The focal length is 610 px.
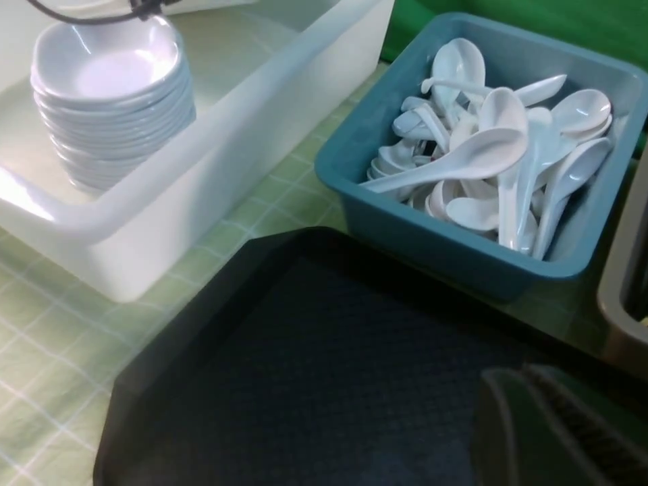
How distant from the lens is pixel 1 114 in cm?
68.3

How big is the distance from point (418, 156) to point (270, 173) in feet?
0.498

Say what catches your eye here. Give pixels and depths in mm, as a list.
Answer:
- tray [325, 352]: 497 mm
- spoons [486, 148]: 529 mm

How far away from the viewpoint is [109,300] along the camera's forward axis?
525 mm

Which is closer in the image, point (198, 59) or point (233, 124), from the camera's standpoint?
point (233, 124)

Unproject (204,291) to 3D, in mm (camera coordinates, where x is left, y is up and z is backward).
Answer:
(100, -41, -504)

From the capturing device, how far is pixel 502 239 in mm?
507

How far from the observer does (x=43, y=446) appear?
44.0 centimetres

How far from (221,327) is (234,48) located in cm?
44.9

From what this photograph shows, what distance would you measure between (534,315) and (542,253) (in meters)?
0.055

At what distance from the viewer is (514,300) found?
0.528 meters

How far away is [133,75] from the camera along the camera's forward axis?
1.805 ft

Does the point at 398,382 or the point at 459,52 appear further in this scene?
the point at 459,52

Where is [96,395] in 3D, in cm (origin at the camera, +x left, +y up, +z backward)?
(17.7, -11.9, -46.7)

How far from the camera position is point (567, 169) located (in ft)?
1.770

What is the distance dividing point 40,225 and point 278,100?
0.233m

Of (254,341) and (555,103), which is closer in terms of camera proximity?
(254,341)

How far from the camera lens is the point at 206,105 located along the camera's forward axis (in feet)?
2.363
